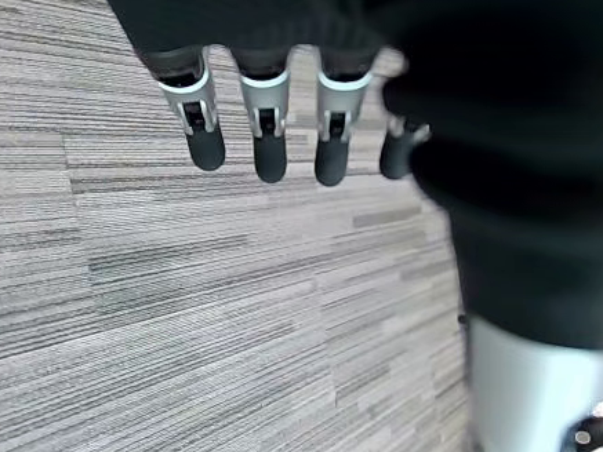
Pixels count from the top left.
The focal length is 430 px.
The distance from the camera to the spot at (366, 72) is 114 millimeters.
Along the camera's viewing axis, the spot at (333, 4) is 67 millimeters out.
The estimated distance from the spot at (345, 394) to the spot at (333, 4) is 939 millimeters.
The straight-line distance between the spot at (338, 265) and the spot at (160, 368) is 425 millimeters.
